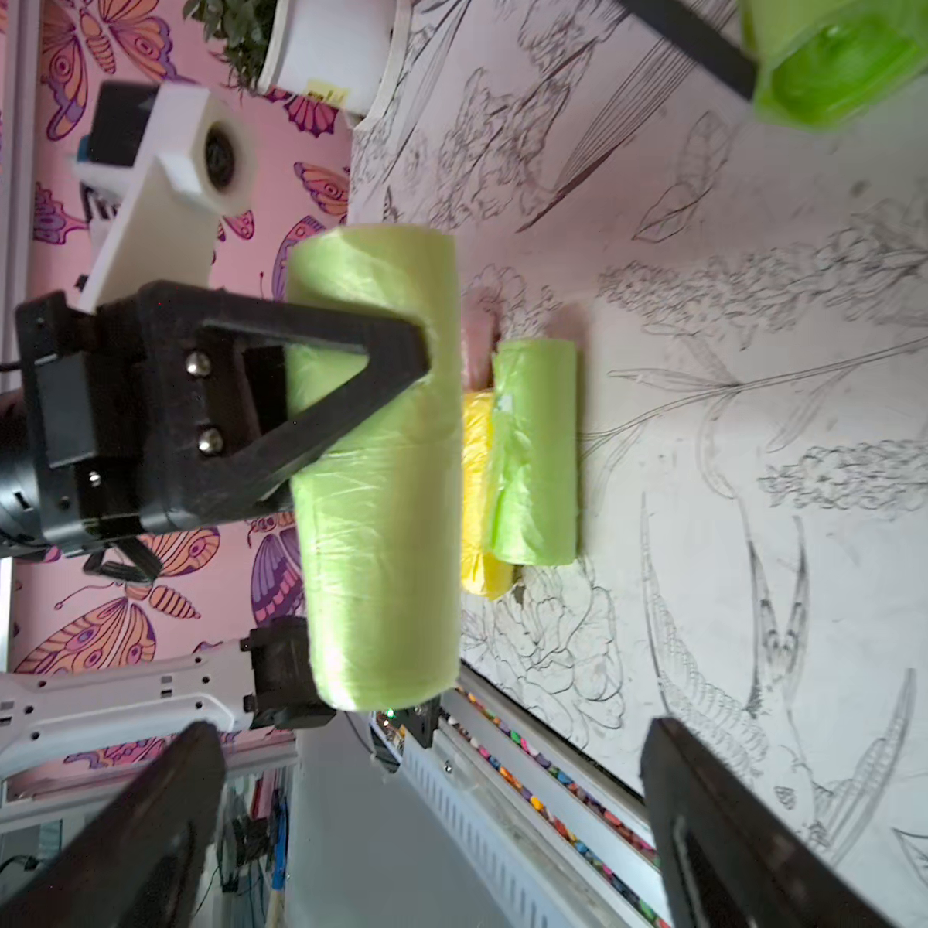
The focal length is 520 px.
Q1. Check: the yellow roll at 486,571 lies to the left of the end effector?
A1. No.

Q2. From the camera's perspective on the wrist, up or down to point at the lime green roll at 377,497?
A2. Up.

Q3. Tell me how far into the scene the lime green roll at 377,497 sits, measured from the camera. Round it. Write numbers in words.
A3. Fifteen centimetres.

